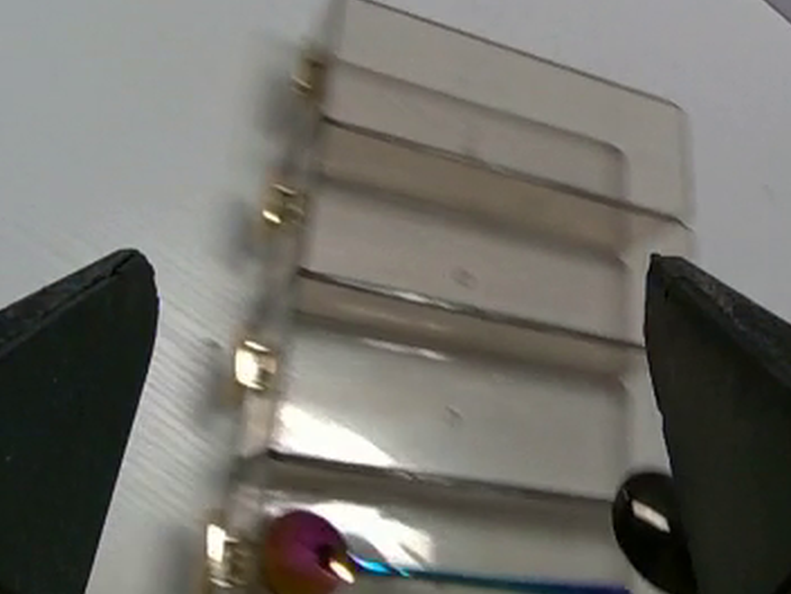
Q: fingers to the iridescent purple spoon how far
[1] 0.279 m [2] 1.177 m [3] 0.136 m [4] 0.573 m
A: 1
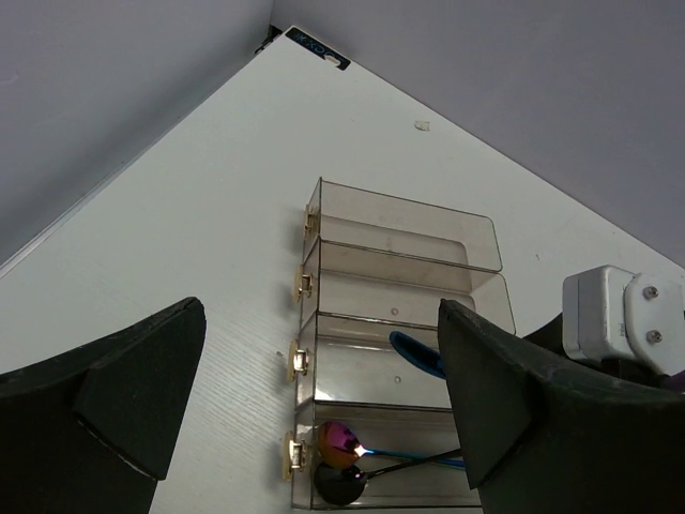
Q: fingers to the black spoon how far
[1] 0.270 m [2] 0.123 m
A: 1
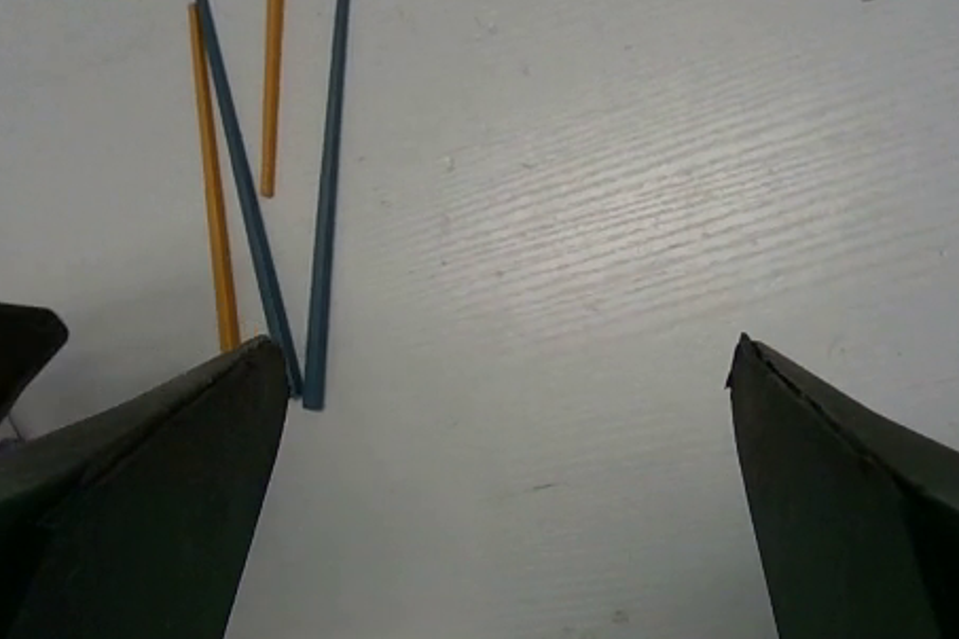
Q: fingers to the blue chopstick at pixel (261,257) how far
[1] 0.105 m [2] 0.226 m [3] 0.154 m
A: 2
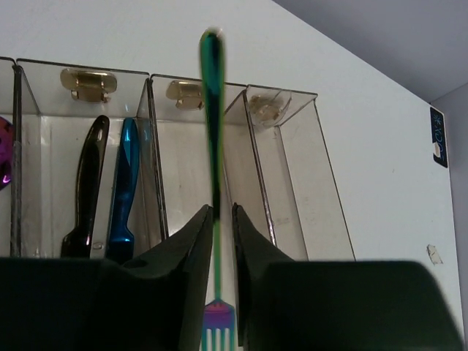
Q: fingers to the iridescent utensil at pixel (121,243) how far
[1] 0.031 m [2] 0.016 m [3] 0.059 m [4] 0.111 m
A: 4
